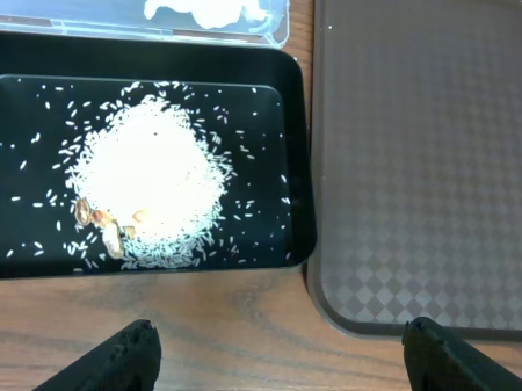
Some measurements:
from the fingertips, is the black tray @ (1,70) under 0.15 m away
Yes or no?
no
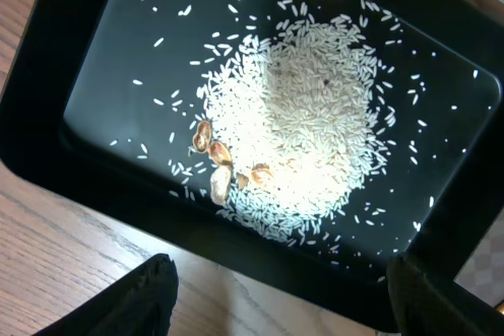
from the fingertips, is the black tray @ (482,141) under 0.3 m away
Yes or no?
yes
